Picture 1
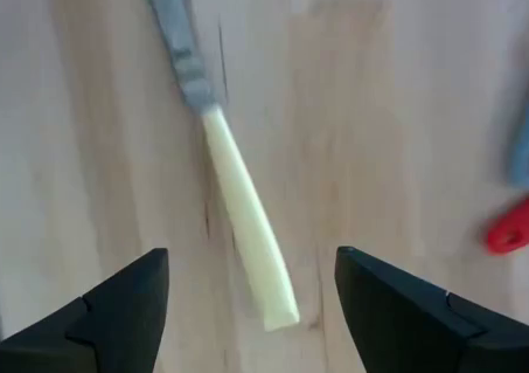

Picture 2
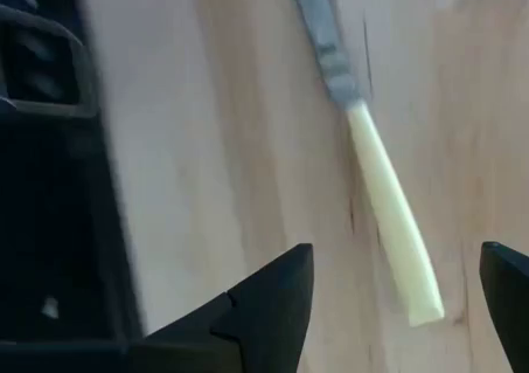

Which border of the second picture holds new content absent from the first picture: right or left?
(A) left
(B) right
A
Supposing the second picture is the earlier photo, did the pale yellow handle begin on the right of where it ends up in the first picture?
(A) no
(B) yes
B
